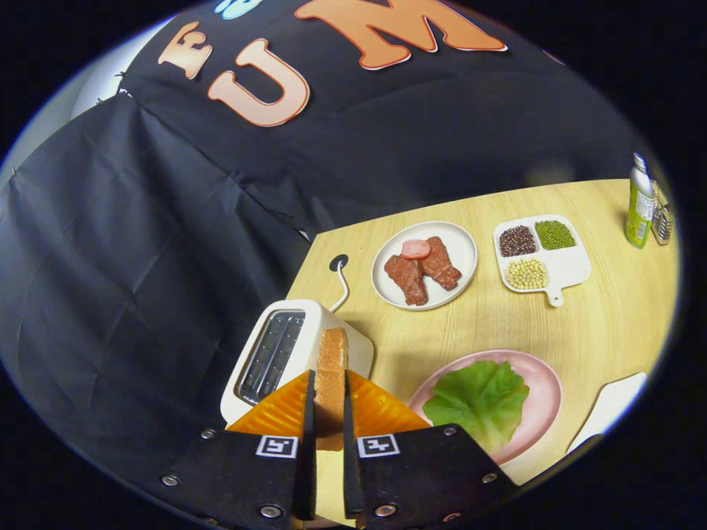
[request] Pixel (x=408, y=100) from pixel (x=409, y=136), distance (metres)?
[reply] 0.114 metres
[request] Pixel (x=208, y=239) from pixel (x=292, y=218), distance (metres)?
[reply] 0.353 metres
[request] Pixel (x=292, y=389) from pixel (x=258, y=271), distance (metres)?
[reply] 0.865 metres
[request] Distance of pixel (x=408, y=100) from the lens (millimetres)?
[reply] 411 millimetres
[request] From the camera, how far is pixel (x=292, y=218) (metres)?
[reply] 0.958 metres
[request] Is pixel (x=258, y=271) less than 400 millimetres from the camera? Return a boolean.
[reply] false
